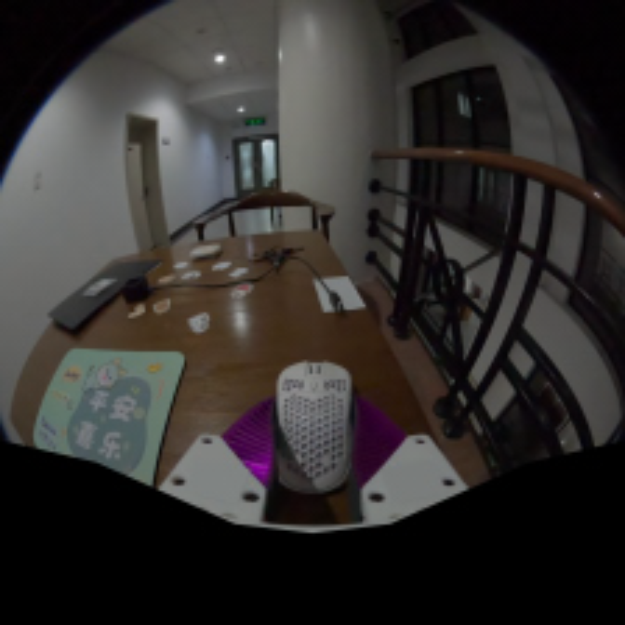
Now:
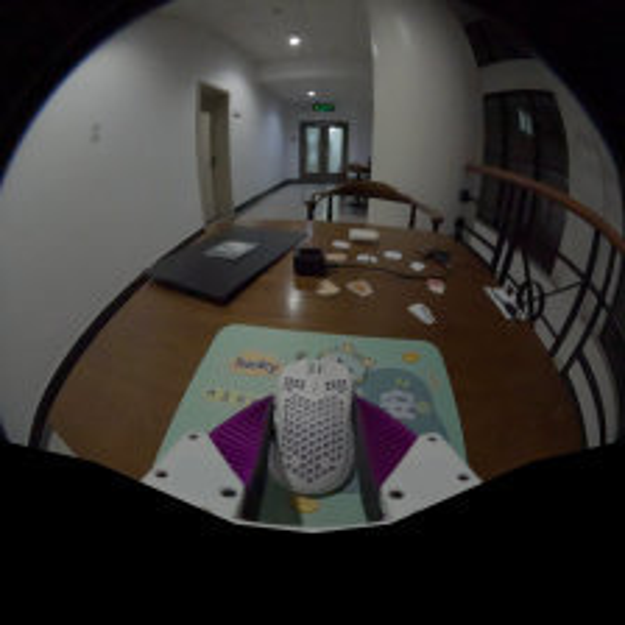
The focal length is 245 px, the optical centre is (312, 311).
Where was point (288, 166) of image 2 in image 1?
[224, 185]
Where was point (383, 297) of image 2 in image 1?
[176, 311]
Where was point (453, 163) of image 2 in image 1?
[358, 155]
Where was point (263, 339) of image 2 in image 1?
[81, 357]
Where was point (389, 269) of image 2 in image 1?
[203, 282]
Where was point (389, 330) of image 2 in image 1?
[155, 344]
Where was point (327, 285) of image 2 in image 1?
[139, 308]
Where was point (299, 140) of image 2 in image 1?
[233, 158]
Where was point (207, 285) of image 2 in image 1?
[71, 321]
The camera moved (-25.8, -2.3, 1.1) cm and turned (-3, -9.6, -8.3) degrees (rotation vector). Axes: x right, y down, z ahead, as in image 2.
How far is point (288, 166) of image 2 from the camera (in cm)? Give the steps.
Same point in image 1: (224, 185)
Lens distortion: too large to triangulate
Depth by eye ≈ 597.0 cm
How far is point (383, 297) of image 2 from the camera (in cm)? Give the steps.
Same point in image 1: (176, 311)
Lens distortion: too large to triangulate
Depth by eye ≈ 35.5 cm
